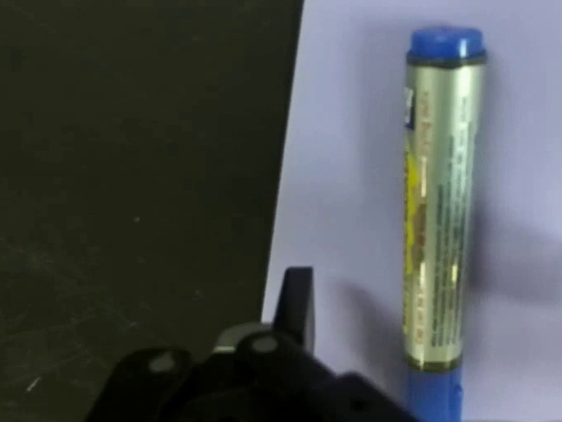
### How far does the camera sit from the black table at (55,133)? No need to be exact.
The black table at (55,133) sits about 18cm away.

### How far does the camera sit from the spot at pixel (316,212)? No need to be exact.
The spot at pixel (316,212) sits about 18cm away.

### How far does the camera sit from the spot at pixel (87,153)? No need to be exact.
The spot at pixel (87,153) sits about 18cm away.

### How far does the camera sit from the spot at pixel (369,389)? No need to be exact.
The spot at pixel (369,389) sits about 9cm away.

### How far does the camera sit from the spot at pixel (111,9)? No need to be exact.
The spot at pixel (111,9) sits about 16cm away.

